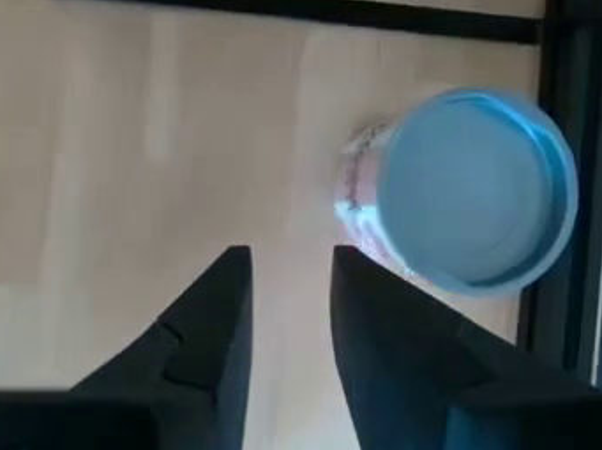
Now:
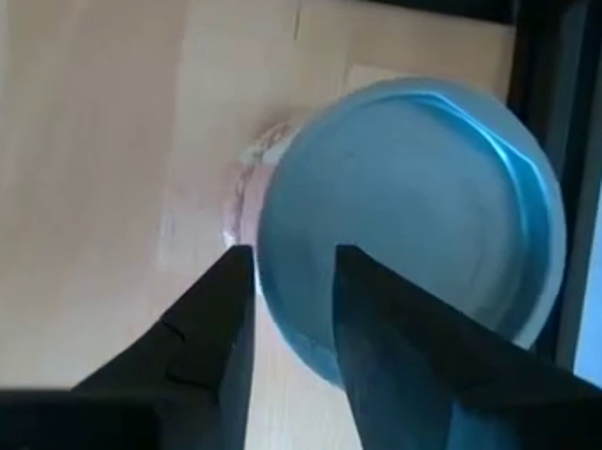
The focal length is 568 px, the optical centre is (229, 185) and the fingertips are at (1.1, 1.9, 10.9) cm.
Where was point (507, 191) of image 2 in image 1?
[537, 163]
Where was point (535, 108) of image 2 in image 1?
[558, 104]
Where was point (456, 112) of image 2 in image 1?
[501, 108]
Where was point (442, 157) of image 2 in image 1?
[491, 138]
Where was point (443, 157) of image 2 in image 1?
[492, 138]
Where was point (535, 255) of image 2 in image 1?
[556, 212]
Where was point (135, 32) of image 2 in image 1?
[267, 66]
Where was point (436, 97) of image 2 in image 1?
[486, 100]
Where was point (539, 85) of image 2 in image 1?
[560, 87]
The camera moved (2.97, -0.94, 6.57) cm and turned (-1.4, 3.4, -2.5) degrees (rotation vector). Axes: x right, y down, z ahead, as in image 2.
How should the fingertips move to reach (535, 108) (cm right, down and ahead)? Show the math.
Match in image 1: (558, 104)
Lens distortion: small, but the shift is too small to rely on once the turn is undone
Depth ≈ 16.3 cm
Right of the camera = (x - centre x) × depth / focal length = (535 - 229) × 16.3 / 568 = 8.8 cm
Down from the camera = (y - centre y) × depth / focal length = (108 - 185) × 16.3 / 568 = -2.2 cm
Offset = (right, down, depth) - fingertips = (8.8, -2.2, 16.3) - (1.1, 1.9, 10.9) = (7.7, -4.1, 5.4) cm
Is that point where the fingertips would close? no
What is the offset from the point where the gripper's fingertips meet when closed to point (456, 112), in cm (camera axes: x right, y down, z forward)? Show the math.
Match in image 1: (501, 108)
Lens distortion: small, but the shift is too small to rely on once the turn is undone
Depth ≈ 11.0 cm
Right of the camera = (x - centre x) × depth / focal length = (456 - 229) × 11.0 / 568 = 4.4 cm
Down from the camera = (y - centre y) × depth / focal length = (112 - 185) × 11.0 / 568 = -1.4 cm
Offset = (right, down, depth) - fingertips = (4.4, -1.4, 11.0) - (1.1, 1.9, 10.9) = (3.3, -3.3, 0.1) cm
Is that point where the fingertips would close? no
